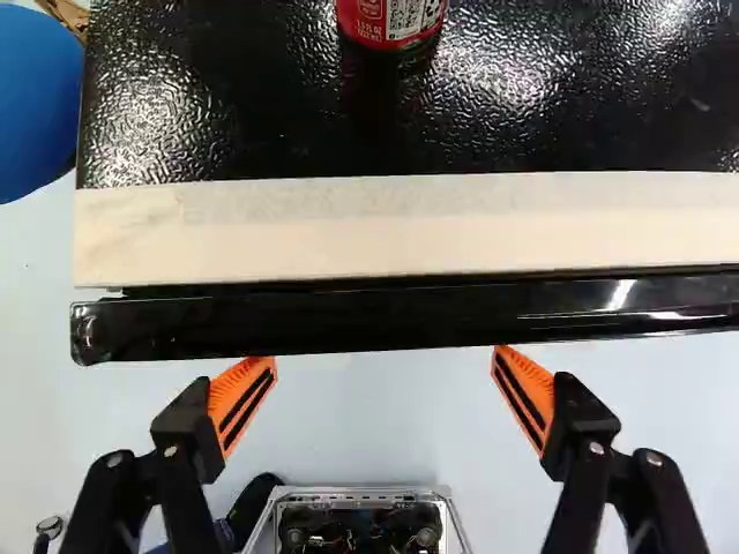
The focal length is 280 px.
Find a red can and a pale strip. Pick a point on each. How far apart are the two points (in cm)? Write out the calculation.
Red can: pixel (390, 25), depth ≈ 13.0 cm
Pale strip: pixel (214, 231), depth ≈ 13.6 cm
Offset in the image plane ≈ 13.1 cm
Depth offset = 13.6 - 13.0 = 0.6 cm
Distance = √(offset in the image plane² + depth offset²) = √(13.1² + 0.6²) = 13.1 cm
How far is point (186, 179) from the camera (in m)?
0.138
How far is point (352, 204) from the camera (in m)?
0.136
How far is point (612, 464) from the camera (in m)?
0.101
